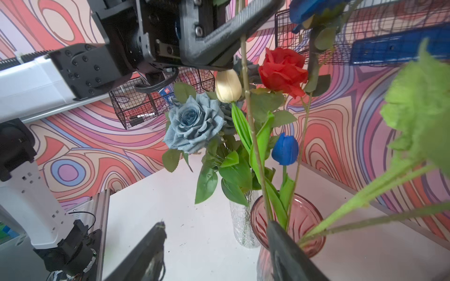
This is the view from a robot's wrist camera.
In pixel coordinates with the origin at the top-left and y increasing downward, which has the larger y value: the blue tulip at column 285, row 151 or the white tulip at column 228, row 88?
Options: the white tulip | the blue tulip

the blue tulip

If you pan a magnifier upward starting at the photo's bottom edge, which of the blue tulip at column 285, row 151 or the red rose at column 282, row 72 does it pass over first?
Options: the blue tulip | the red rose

the blue tulip

